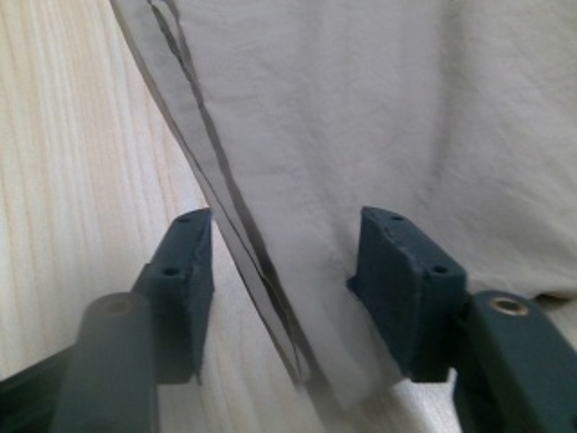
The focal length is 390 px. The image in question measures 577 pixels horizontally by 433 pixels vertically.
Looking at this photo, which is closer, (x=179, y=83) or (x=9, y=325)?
(x=9, y=325)

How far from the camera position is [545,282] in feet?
0.325

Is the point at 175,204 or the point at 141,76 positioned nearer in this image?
the point at 175,204

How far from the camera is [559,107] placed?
13.4 centimetres

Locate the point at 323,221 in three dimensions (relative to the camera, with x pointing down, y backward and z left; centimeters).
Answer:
(0.1, -11.2, -0.9)

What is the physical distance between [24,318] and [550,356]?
124 millimetres

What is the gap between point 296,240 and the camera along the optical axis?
0.106 metres

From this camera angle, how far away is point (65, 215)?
0.403ft

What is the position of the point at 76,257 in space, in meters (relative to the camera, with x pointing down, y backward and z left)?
(0.013, -0.116, 0.066)

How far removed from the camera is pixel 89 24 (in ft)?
0.553

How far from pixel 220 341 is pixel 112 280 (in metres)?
0.038

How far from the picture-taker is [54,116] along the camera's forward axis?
143mm

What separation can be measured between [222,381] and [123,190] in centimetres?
7.0

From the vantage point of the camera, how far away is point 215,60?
0.519ft

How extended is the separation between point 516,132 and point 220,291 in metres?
0.102

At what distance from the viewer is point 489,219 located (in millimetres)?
108

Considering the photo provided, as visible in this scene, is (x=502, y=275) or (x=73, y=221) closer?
(x=502, y=275)

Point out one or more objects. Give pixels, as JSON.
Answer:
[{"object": "shorts", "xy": [249, 235]}]
